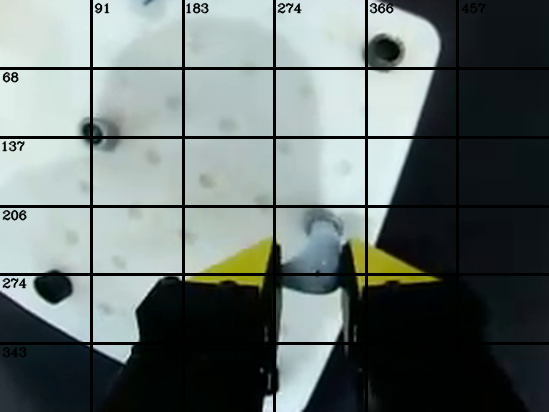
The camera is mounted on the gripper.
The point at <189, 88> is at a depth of 13.5 cm.
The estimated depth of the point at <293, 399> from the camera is 14.9 cm.
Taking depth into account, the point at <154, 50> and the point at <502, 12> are 13.4 cm apart.
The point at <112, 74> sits 13.5 cm from the camera.
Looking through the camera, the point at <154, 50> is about 13.4 cm away.
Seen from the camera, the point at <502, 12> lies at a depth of 13.5 cm.
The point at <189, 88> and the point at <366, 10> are 6.6 cm apart.
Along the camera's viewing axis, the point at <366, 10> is 13.0 cm out.
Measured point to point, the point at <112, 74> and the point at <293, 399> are 13.3 cm apart.
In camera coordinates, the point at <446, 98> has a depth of 14.0 cm.
